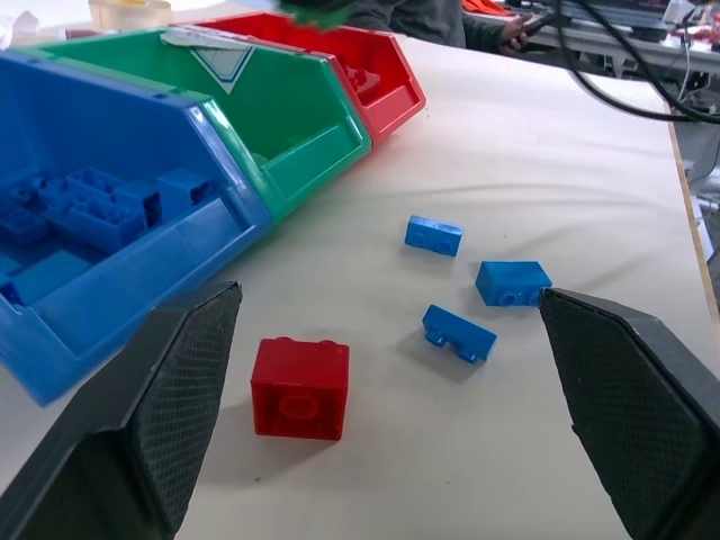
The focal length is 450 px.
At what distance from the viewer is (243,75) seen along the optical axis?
320 mm

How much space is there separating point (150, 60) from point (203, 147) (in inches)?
6.19

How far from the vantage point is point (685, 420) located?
5.9 cm

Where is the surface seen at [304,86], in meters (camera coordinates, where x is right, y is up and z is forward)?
(-0.038, 0.128, 0.304)

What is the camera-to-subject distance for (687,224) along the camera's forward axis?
0.309m

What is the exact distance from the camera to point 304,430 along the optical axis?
156 mm

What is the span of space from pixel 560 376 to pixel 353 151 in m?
0.229

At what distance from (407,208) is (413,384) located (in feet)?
0.473

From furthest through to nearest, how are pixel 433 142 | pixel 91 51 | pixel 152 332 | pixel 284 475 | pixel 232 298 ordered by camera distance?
1. pixel 433 142
2. pixel 91 51
3. pixel 284 475
4. pixel 232 298
5. pixel 152 332

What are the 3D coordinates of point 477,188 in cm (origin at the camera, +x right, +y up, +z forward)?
(8.7, 6.2, 32.7)

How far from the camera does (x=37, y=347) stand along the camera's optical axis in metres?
0.133

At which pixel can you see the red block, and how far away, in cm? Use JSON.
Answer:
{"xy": [299, 389], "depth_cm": 14.2}

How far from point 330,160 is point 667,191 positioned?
277 millimetres

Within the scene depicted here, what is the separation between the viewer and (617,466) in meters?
0.072

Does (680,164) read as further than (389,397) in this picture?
Yes

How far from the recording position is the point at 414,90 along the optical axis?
1.276 ft

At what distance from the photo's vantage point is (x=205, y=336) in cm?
7.9

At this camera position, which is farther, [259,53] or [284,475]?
[259,53]
